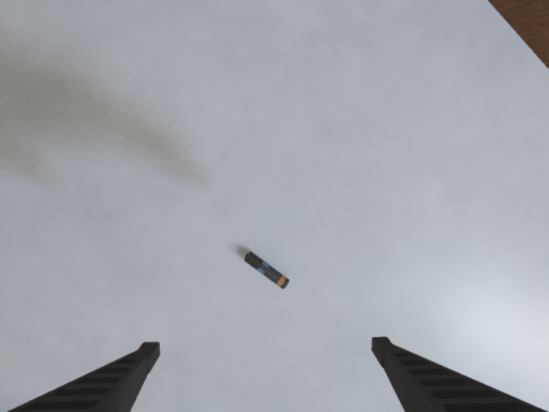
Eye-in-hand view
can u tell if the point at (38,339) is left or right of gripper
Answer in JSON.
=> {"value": "left"}
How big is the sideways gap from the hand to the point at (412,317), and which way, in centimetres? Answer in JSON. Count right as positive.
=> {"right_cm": 13.7}
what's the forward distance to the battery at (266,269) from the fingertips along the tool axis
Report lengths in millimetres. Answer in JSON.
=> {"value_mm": 120}
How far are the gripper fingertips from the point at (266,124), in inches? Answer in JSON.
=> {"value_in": 7.1}
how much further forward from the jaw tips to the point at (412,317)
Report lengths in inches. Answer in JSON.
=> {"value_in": 5.1}
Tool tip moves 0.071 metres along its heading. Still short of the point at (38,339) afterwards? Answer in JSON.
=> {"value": true}
